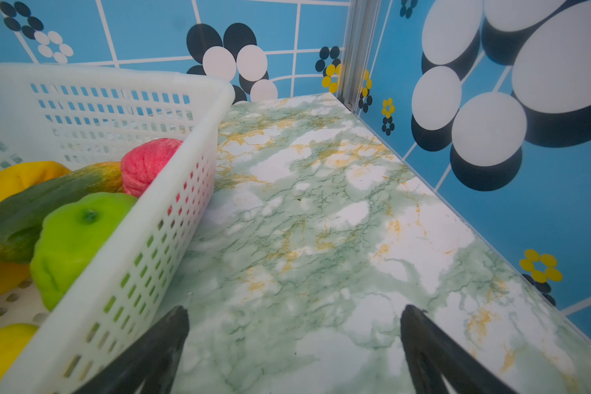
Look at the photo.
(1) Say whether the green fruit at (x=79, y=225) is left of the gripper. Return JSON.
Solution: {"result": true}
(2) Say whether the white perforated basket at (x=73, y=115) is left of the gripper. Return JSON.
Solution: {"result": true}
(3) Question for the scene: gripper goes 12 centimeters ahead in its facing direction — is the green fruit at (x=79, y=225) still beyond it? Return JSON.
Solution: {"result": false}
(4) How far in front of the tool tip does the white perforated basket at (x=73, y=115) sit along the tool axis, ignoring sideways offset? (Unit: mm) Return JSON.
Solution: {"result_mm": 172}
